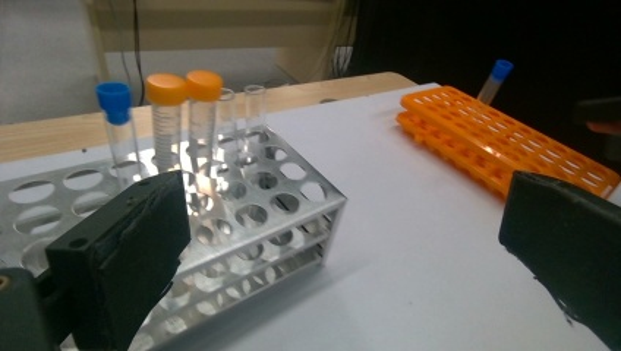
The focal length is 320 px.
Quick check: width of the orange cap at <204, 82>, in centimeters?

My estimate is 2.0 cm.

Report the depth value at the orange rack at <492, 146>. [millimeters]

The orange rack at <492, 146> sits about 363 mm away.

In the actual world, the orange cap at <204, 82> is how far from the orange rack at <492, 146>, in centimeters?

About 32.5 cm.

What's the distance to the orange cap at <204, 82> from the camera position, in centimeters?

Roughly 18.4 cm.

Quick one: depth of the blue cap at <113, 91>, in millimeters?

166 mm.

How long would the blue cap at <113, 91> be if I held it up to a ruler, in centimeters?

Around 2.2 cm long.

